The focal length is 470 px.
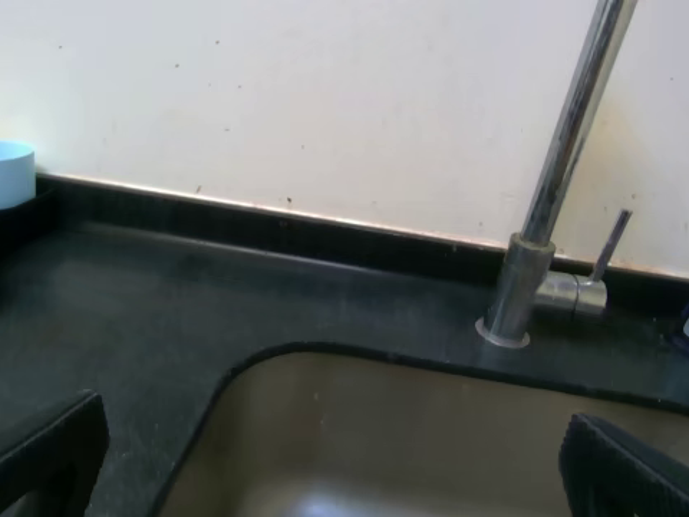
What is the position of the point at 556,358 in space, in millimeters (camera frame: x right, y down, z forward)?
(179, 85, 400)

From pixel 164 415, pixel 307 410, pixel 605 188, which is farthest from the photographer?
pixel 605 188

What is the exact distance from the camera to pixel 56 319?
365 mm

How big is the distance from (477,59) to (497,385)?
0.929 ft

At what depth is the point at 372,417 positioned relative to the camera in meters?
0.364

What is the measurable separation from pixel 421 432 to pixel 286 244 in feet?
0.766

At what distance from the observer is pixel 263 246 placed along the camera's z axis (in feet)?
1.635

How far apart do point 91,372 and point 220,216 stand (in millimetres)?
215

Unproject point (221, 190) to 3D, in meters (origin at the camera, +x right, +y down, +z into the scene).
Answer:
(-0.130, -0.072, 0.494)

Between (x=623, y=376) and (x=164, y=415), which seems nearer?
(x=164, y=415)

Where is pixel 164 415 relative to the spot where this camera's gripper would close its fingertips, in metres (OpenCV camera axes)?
(-0.112, 0.064, 0.195)

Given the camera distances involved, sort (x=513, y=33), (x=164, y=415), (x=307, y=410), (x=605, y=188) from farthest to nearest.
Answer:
(x=605, y=188) → (x=513, y=33) → (x=307, y=410) → (x=164, y=415)

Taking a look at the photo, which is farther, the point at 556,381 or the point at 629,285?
the point at 629,285

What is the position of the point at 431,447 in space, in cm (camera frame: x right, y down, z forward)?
(6.6, 14.4, 35.7)

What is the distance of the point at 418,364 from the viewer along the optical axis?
1.228ft

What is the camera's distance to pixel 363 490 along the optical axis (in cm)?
31.9

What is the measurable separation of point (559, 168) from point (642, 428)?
215 millimetres

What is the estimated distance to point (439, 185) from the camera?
47.2 centimetres

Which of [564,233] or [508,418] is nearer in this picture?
[508,418]

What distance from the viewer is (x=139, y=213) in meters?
0.497

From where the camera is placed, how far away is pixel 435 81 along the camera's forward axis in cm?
43.4

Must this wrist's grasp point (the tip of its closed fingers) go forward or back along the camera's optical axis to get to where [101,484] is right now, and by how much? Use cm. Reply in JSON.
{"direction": "forward", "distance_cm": 14.8}

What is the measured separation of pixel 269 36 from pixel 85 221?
0.279m

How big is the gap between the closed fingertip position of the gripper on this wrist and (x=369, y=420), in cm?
28.2

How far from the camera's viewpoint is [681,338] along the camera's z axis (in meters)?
0.448

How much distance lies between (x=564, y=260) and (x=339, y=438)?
0.981 ft

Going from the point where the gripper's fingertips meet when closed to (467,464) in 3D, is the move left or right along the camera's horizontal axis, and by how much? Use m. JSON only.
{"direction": "right", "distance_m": 0.094}
